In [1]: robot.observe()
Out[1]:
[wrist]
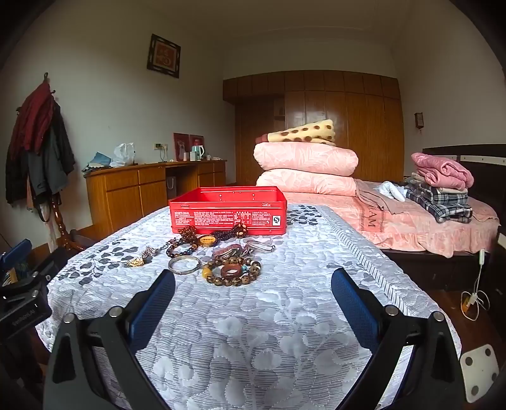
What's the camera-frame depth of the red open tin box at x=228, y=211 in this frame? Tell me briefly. Looks like 377 mm.
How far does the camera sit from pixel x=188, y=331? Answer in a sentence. The camera is 145 mm from pixel x=188, y=331.
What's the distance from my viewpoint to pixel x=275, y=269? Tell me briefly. Close to 263 mm.
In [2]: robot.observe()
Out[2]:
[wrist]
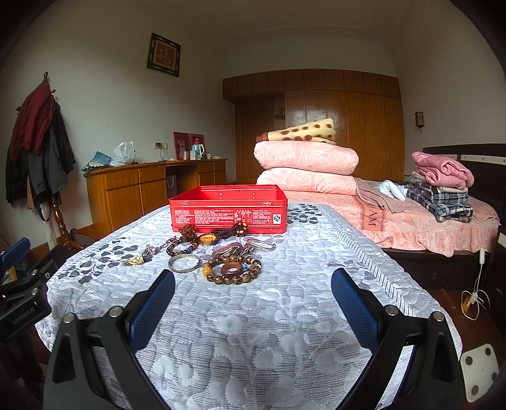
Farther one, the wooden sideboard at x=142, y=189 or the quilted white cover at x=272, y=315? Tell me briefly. The wooden sideboard.
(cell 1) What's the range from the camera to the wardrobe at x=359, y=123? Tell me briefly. 2905 mm, roughly.
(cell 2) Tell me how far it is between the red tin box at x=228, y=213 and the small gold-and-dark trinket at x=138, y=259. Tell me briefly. ~190 mm
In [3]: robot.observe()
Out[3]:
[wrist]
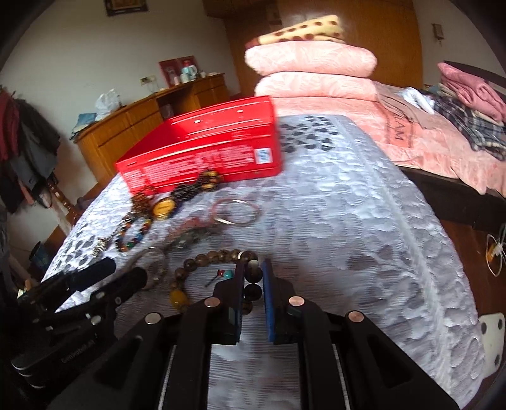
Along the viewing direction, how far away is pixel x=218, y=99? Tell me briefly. Somewhere near 2401 mm.
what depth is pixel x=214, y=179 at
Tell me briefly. 227 mm, roughly.
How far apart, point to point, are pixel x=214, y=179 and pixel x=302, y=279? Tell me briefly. About 154 mm apart.
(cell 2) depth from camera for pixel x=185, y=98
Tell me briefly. 2642 mm.
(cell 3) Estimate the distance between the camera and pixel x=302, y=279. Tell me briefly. About 134 mm from the camera.
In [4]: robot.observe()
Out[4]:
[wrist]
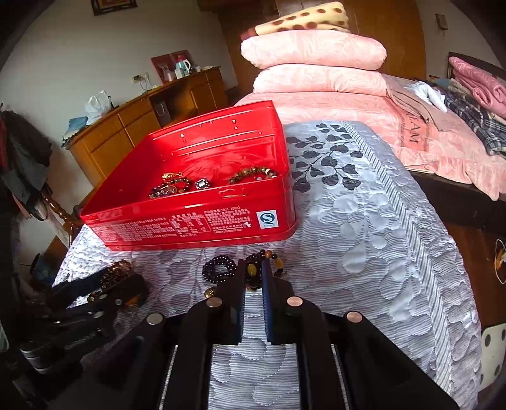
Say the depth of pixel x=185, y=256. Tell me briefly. About 182 mm from the camera.
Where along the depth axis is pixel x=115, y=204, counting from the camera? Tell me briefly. Roughly 231 mm.
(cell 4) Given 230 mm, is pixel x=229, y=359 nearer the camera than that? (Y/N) Y.
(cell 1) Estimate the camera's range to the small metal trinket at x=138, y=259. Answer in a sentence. Its depth is about 265 mm.
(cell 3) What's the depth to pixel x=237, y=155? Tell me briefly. 222 mm from the camera.
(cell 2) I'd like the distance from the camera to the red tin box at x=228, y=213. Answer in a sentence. It's roughly 378 mm from the lens.
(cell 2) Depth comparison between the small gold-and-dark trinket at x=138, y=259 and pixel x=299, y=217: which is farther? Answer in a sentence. Pixel x=299, y=217 is the more distant one.
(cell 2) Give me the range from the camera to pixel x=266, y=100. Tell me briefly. Somewhere near 3785 mm.
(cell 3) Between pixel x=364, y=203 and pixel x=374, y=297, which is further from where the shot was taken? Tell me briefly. Looks like pixel x=364, y=203.
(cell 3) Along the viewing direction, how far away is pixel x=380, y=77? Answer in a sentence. It's 2047 mm away.
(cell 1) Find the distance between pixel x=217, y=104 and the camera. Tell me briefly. Around 3522 mm.
